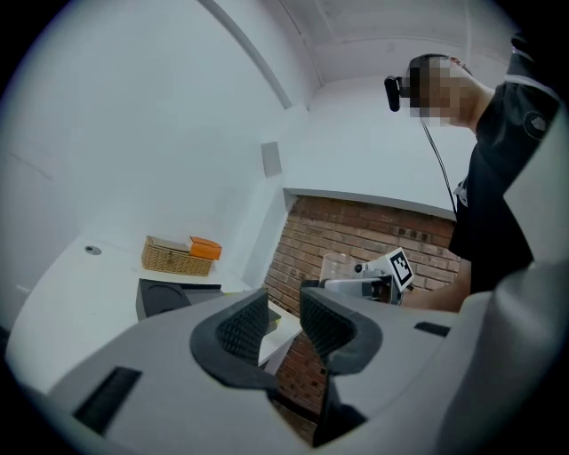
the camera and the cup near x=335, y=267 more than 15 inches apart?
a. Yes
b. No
b
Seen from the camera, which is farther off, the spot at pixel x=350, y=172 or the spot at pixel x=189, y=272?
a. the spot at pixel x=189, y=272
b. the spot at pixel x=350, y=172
b
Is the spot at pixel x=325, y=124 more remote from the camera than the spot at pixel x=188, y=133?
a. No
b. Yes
b
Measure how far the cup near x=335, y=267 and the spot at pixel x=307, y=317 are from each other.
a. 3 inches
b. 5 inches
b
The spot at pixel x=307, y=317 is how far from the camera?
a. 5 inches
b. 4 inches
b
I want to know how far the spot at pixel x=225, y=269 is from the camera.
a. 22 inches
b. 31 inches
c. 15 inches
b
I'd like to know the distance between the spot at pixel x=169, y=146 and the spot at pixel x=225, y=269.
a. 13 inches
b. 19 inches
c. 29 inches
c
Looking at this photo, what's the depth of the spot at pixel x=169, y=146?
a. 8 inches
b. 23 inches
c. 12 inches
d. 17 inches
d
